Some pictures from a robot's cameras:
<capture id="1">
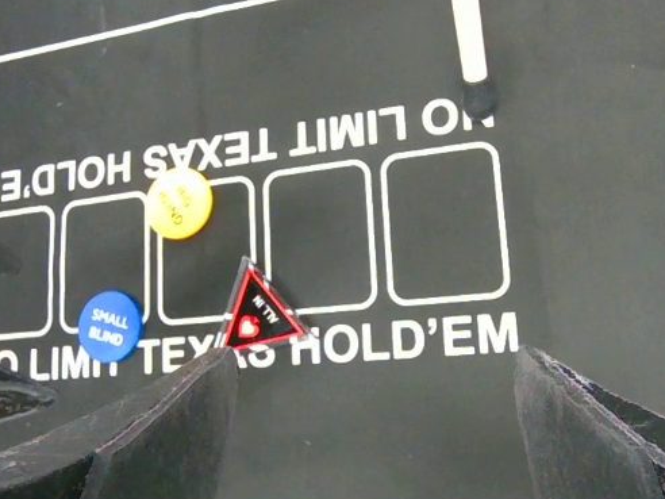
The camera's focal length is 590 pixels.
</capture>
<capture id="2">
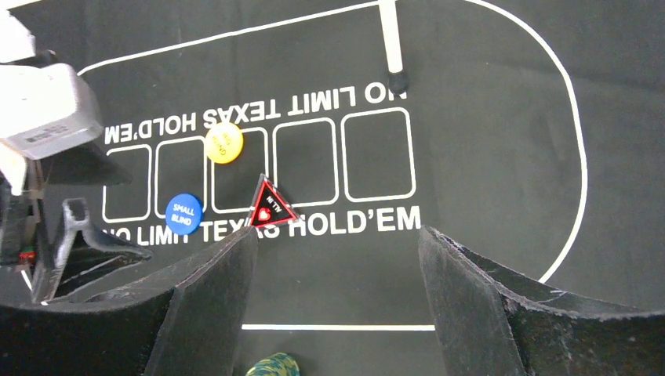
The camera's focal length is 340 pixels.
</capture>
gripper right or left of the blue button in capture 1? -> right
